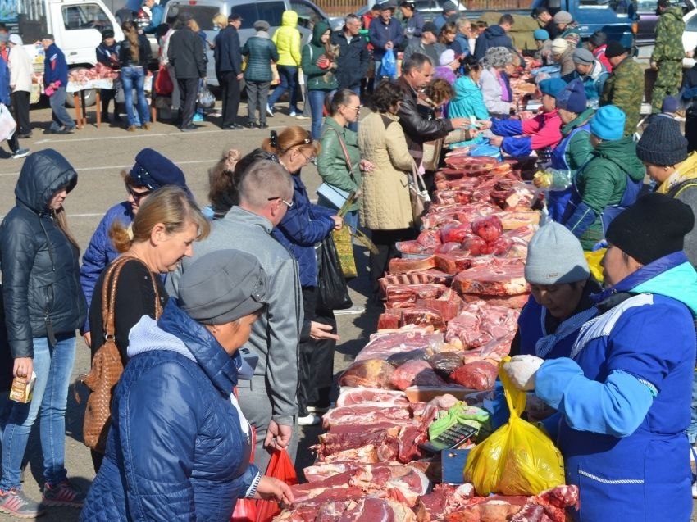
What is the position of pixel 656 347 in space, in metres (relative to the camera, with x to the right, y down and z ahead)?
(0.96, 0.27, 2.88)

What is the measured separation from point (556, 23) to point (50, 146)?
36.2 feet

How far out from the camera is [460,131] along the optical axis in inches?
443

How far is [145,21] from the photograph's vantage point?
75.4 ft

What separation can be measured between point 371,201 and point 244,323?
5.71m

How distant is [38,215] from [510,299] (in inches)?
126

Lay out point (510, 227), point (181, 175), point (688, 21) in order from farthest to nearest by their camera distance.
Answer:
point (688, 21)
point (510, 227)
point (181, 175)

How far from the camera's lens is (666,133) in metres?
5.36

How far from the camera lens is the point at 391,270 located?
7.30 metres

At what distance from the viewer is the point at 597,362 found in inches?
118

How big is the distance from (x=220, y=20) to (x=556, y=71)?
21.3ft

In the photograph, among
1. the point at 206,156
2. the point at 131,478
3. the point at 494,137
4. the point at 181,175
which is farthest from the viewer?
the point at 206,156

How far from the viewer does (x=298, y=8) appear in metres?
22.1

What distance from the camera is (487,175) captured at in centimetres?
988

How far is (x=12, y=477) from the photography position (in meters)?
5.28

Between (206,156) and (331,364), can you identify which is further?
(206,156)

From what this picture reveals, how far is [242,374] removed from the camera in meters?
3.38

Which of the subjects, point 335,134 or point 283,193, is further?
point 335,134

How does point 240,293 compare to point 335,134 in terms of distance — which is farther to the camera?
point 335,134

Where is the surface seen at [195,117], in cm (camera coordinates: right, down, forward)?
(-314, -294, 1886)

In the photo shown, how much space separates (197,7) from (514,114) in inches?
361

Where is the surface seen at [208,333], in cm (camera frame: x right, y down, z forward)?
(-42, 22, 276)

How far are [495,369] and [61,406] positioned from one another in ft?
8.13
